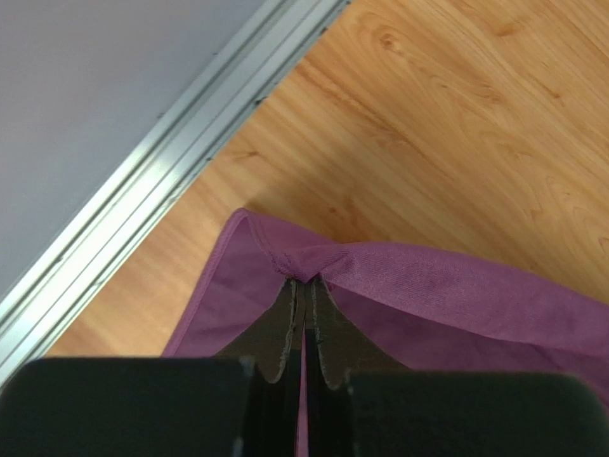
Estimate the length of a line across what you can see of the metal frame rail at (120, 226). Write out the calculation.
Physical span ≈ 4.7 cm
Endpoints: (91, 200), (139, 243)
Apparent span = √((139 - 91)² + (243 - 200)²) = 64 px
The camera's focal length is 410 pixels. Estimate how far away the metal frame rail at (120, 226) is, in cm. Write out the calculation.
Depth = focal length × physical span / apparent span = 410 × 4.7 / 64 = 30.1 cm
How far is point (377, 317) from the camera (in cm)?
29.2
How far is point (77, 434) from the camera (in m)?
0.030
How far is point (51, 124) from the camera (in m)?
0.239
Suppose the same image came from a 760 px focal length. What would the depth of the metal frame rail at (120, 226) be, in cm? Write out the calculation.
Depth = focal length × physical span / apparent span = 760 × 4.7 / 64 = 55.8 cm
